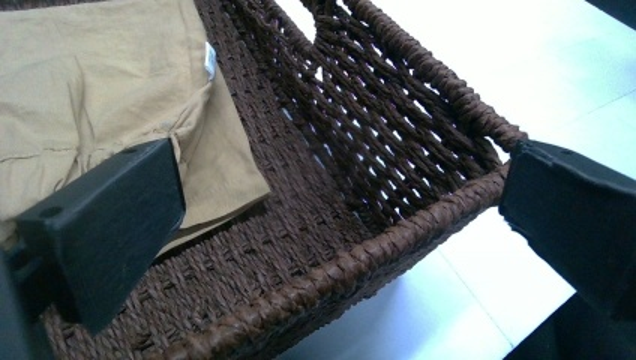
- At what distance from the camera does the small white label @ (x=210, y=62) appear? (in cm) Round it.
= 22
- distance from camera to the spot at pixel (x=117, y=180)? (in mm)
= 64
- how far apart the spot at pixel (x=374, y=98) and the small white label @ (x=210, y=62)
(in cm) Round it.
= 12
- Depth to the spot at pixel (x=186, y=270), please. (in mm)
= 184
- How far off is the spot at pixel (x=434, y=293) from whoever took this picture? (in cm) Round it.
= 21
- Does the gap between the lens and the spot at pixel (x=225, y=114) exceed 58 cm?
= no
